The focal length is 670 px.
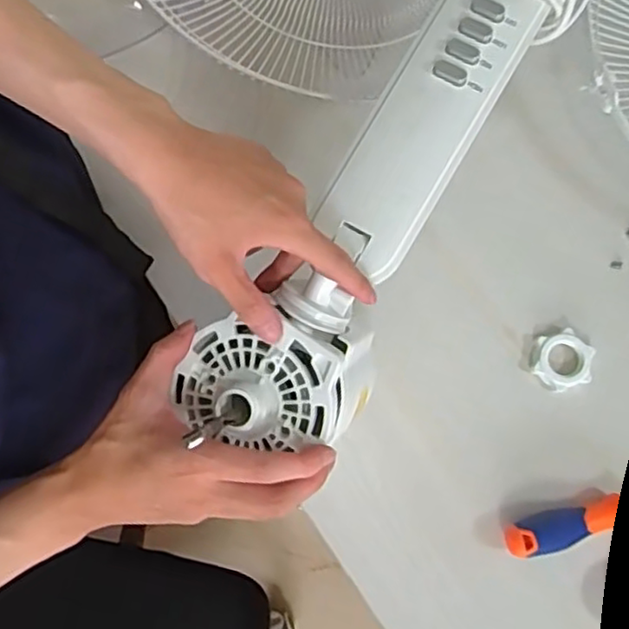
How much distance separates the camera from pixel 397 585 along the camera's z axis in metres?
0.56

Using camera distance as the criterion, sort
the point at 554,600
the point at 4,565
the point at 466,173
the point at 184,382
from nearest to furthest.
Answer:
the point at 4,565 < the point at 184,382 < the point at 554,600 < the point at 466,173

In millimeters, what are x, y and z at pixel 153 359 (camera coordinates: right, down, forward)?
(-105, 30, 437)

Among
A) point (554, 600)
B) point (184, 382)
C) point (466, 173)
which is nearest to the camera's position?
point (184, 382)

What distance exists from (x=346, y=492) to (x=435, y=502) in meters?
0.08

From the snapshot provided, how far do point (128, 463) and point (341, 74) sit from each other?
42.0 cm

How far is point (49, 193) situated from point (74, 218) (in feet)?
0.10

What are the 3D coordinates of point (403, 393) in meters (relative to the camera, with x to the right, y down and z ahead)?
(0.080, 0.072, 0.604)

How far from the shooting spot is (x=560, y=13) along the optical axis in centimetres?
48.9

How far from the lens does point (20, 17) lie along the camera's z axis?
34.2 cm

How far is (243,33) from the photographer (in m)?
0.63

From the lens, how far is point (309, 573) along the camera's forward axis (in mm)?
1236

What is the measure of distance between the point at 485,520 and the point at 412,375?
0.452 ft

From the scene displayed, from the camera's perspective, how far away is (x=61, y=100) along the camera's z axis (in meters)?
0.34

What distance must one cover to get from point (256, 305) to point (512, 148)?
34.0 centimetres

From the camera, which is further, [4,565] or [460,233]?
[460,233]

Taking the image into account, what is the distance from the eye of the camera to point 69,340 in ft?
1.42

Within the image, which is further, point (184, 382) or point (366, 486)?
point (366, 486)

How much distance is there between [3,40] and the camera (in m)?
0.33

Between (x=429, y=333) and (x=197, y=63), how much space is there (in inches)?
13.21

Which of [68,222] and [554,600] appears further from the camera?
[554,600]

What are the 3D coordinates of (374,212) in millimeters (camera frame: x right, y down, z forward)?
(42, -70, 463)

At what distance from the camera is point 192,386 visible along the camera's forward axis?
1.503ft
